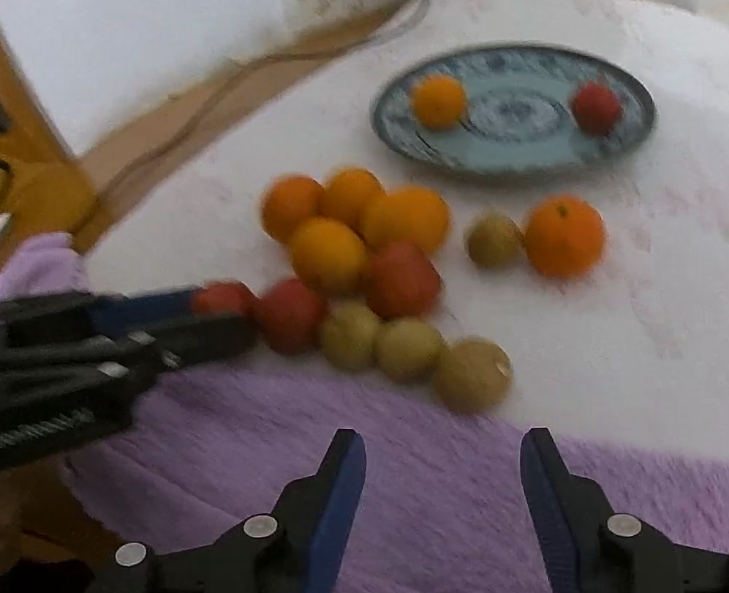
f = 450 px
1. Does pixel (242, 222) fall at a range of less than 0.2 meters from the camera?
no
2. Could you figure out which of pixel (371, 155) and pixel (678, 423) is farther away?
pixel (371, 155)
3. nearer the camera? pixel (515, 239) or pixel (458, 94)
Pixel (515, 239) is nearer.
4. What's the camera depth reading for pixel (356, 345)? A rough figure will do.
It's about 0.17 meters away.
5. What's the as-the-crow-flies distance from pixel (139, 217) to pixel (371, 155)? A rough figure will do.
The distance is about 0.19 meters.
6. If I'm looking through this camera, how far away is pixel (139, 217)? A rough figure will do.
I'd say 0.32 meters.
